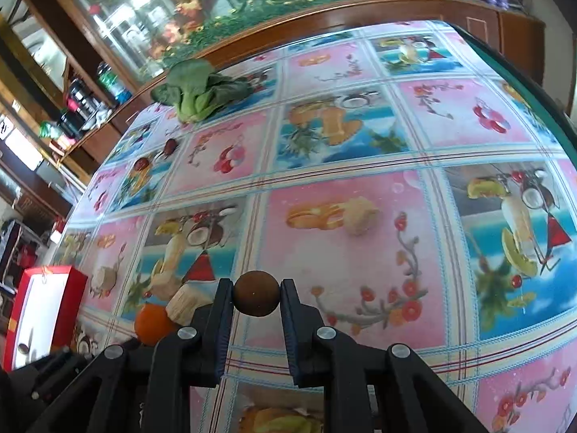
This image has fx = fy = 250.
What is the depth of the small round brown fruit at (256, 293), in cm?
12.2
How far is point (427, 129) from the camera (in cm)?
17.4
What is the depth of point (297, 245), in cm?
17.2
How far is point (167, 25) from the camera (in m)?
0.911
